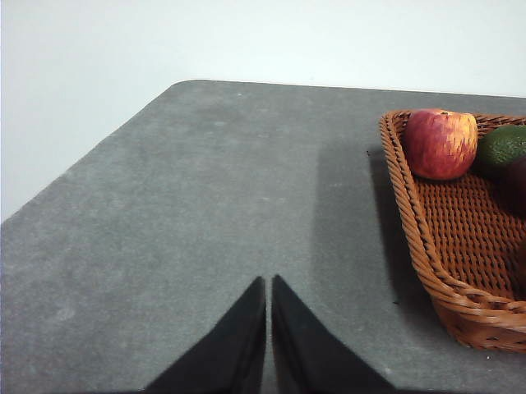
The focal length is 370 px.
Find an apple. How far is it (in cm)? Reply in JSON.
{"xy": [439, 139], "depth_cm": 35.6}
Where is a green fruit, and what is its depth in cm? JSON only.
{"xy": [503, 145], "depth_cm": 36.8}
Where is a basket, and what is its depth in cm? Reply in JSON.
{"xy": [464, 240], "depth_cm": 31.2}
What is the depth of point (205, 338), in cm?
8.4
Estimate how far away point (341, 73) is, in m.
0.68
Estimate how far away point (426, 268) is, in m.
0.21
